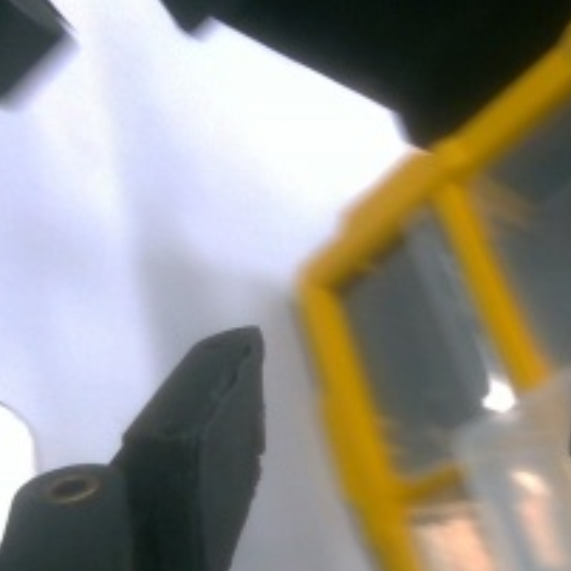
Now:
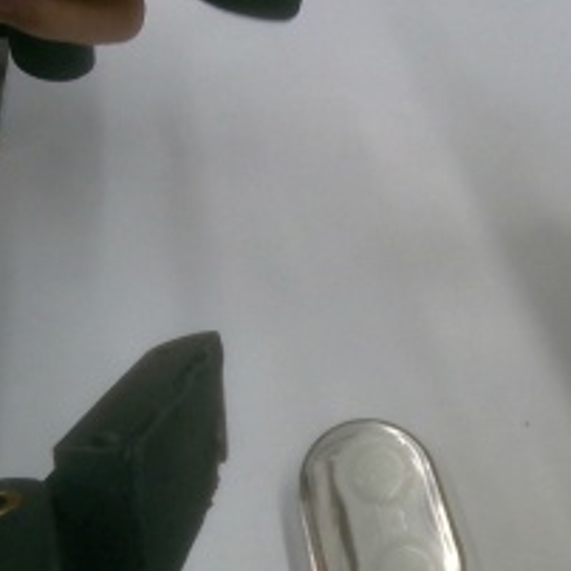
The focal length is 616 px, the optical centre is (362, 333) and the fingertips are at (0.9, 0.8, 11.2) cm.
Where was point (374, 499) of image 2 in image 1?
out of view
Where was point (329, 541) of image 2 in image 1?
out of view
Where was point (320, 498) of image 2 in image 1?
out of view
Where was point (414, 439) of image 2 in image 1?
[16, 418]
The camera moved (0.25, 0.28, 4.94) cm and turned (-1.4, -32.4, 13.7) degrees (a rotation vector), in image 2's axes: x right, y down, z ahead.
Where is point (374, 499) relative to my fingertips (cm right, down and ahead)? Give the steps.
Match in image 1: out of view, so can't triangulate
Depth ≈ 17.5 cm
Right of the camera = (x - centre x) × depth / focal length = (374 - 362) × 17.5 / 616 = 0.3 cm
Down from the camera = (y - centre y) × depth / focal length = (499 - 333) × 17.5 / 616 = 4.7 cm
Offset = (right, down, depth) - fingertips = (0.3, 4.7, 17.5) - (0.9, 0.8, 11.2) = (-0.6, 3.9, 6.3) cm
Between the fingers? no
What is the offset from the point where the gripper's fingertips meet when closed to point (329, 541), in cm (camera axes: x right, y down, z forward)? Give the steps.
Match in image 1: out of view, so can't triangulate
Depth ≈ 16.7 cm
Right of the camera = (x - centre x) × depth / focal length = (329 - 362) × 16.7 / 616 = -0.9 cm
Down from the camera = (y - centre y) × depth / focal length = (541 - 333) × 16.7 / 616 = 5.6 cm
Offset = (right, down, depth) - fingertips = (-0.9, 5.6, 16.7) - (0.9, 0.8, 11.2) = (-1.8, 4.8, 5.5) cm
Between the fingers? no
